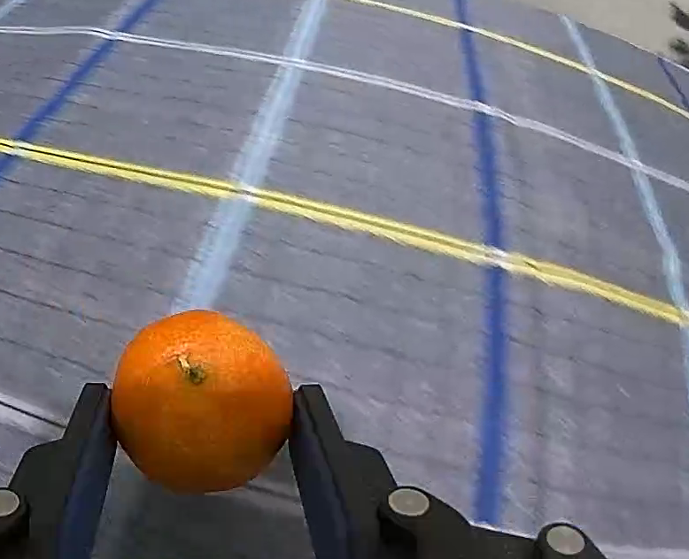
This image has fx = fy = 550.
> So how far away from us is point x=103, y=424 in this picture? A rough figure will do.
Depth: 94 mm.
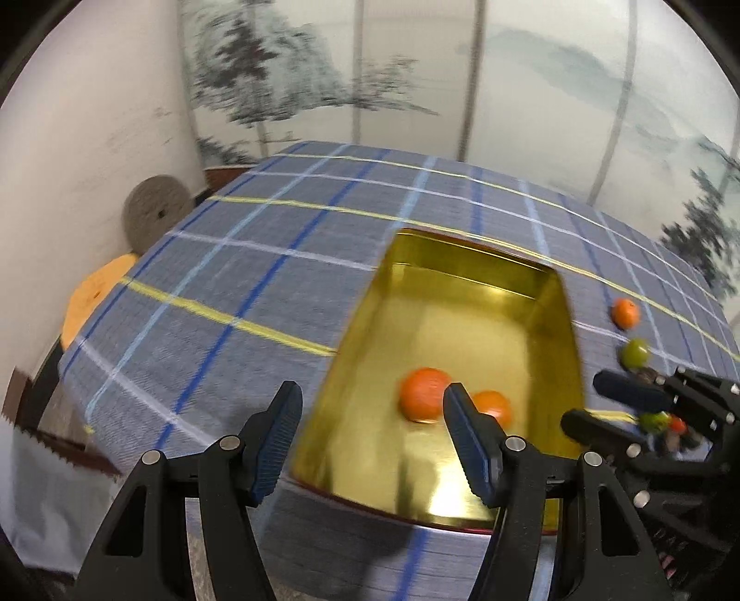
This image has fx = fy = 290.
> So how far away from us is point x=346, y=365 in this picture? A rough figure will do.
Depth: 194 mm.
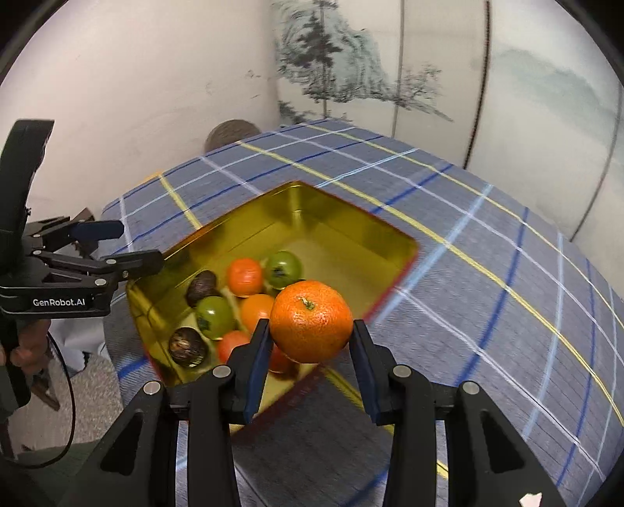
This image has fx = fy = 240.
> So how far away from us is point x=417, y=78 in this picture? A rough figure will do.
Depth: 710 mm.
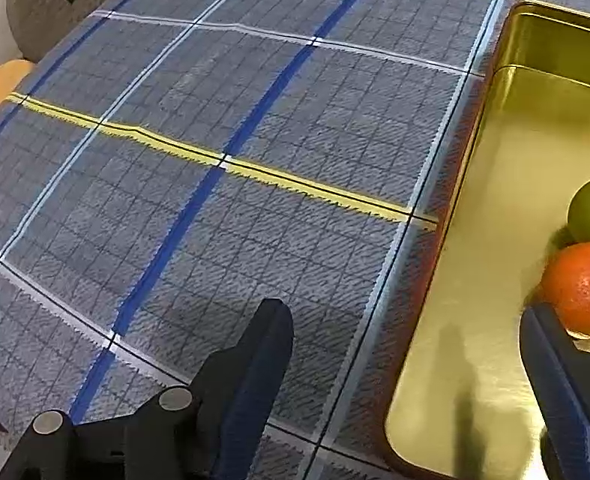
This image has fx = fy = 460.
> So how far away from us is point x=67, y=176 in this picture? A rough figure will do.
Depth: 256 mm.
